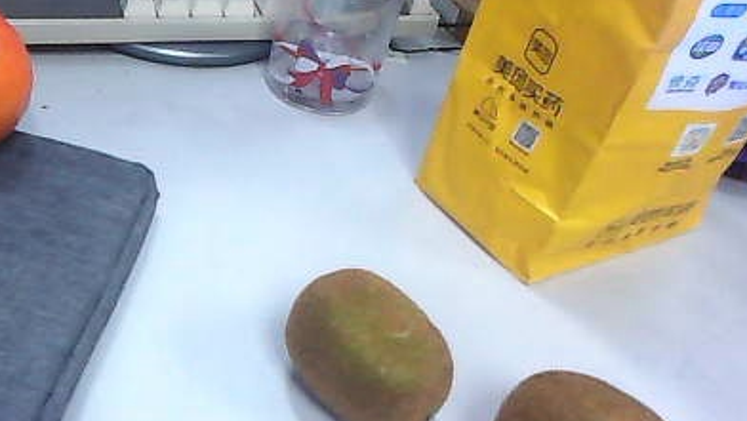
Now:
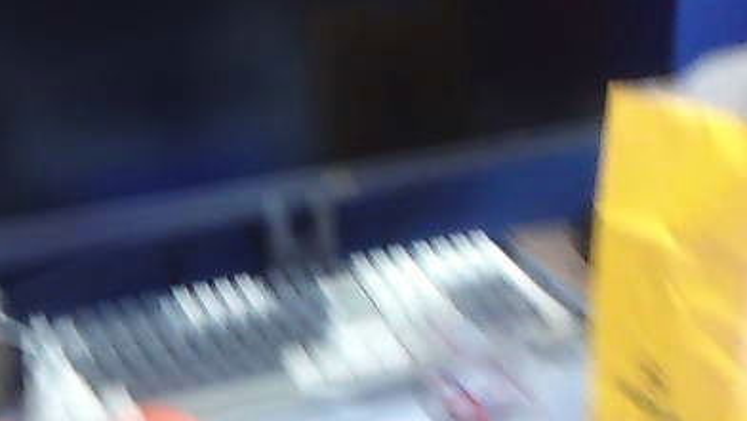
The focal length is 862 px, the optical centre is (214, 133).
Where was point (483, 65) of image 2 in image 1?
out of view
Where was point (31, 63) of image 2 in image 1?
out of view
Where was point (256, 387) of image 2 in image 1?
[82, 18]
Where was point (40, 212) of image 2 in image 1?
out of view
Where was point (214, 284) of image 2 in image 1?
out of view
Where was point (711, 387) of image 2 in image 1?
[610, 60]
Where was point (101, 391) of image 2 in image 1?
out of view
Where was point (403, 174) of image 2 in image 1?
out of view
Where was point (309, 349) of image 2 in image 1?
out of view
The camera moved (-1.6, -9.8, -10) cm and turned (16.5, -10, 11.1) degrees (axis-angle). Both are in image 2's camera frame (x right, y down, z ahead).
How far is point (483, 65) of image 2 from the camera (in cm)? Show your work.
Same point in image 1: out of view, so can't triangulate
Estimated depth ≈ 67.8 cm
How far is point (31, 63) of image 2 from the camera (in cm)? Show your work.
Same point in image 1: out of view, so can't triangulate
Estimated depth ≈ 58.9 cm
